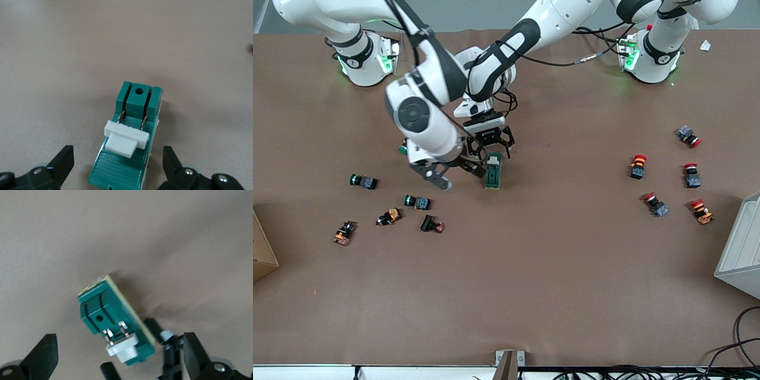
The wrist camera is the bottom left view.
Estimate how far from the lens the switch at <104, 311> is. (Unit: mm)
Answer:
About 243 mm.
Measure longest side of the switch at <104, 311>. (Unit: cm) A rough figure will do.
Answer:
It's 12 cm long.
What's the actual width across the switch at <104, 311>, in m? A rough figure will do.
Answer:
That'd be about 0.05 m.
